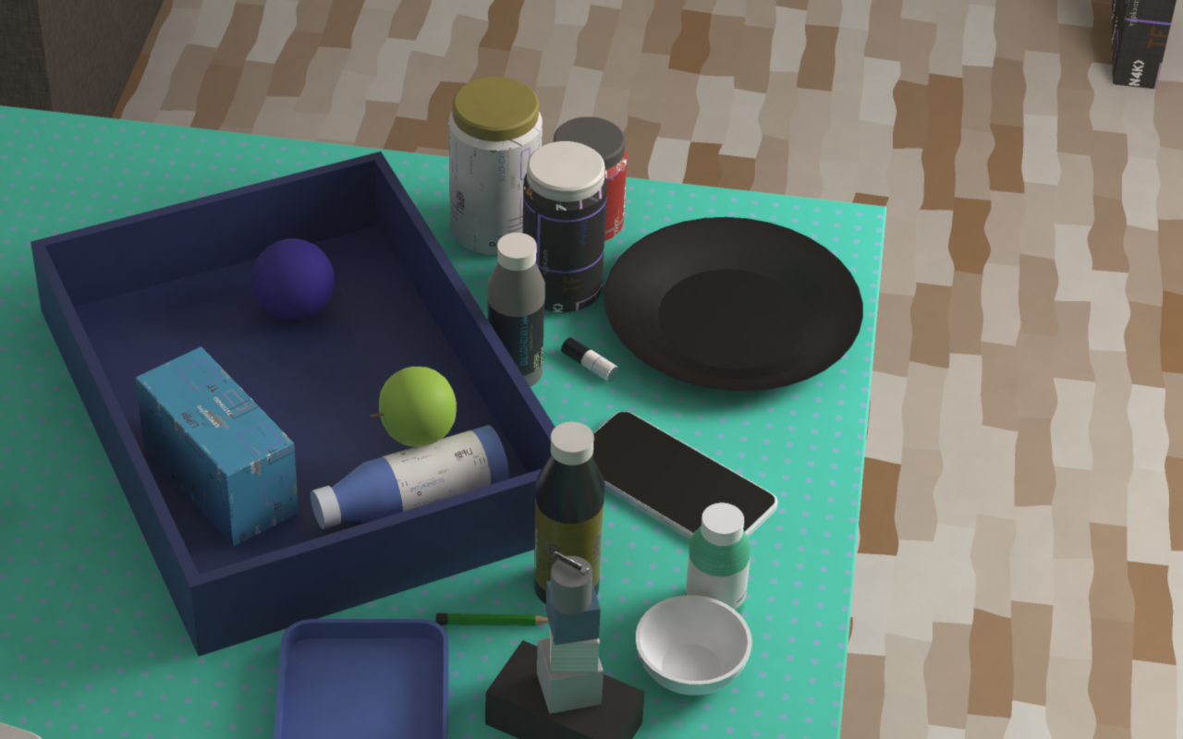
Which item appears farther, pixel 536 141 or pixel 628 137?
pixel 628 137

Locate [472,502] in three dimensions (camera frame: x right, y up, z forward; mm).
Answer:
(-86, -97, 1878)

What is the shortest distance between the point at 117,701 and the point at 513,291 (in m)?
0.439

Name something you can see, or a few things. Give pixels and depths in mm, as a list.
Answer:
- pencil (490, 619): 1883 mm
- cylinder (570, 587): 1700 mm

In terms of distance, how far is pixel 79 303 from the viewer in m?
2.117

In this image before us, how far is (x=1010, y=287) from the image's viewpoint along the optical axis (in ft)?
10.647

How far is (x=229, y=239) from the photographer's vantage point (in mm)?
2142

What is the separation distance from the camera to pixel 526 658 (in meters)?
1.821

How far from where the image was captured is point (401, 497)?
1927mm

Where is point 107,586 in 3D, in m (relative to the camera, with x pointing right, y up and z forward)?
(-0.356, -0.160, 1.904)

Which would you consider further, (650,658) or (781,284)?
(781,284)

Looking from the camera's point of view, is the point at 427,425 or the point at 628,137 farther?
the point at 628,137

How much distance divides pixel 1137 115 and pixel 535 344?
1.695 metres

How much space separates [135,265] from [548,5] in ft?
5.323

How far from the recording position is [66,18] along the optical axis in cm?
317.1

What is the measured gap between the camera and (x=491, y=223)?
2152 millimetres

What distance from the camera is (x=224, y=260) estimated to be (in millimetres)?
2154

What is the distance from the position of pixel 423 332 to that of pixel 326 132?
53.67 inches
